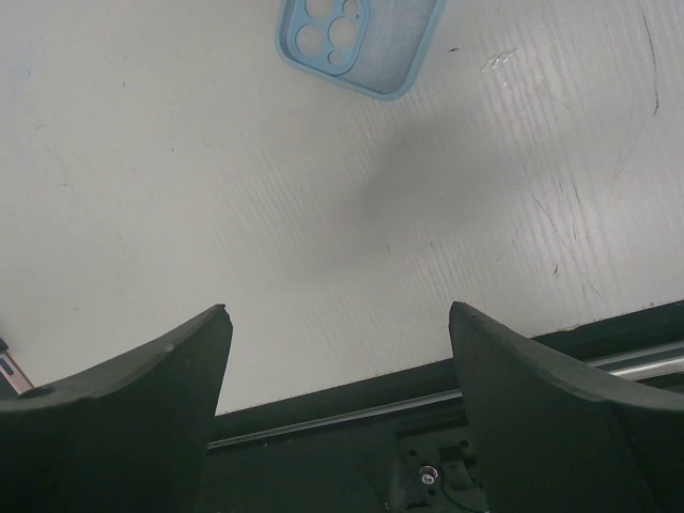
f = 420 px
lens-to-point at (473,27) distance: 219 millimeters
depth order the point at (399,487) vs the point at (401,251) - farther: The point at (399,487)
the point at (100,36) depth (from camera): 268 millimeters
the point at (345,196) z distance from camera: 267 millimeters
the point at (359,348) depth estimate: 306 millimeters
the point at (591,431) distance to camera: 63 millimeters
